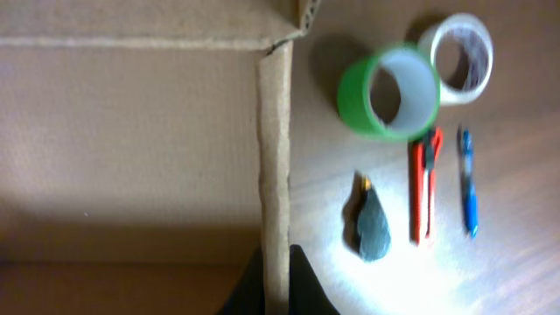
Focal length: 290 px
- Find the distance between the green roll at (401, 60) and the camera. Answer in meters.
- 0.292 m
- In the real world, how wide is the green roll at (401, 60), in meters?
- 0.100 m
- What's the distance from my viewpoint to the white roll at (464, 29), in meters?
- 0.328 m
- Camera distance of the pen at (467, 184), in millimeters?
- 366 mm
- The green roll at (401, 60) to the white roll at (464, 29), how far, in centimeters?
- 10.8 cm
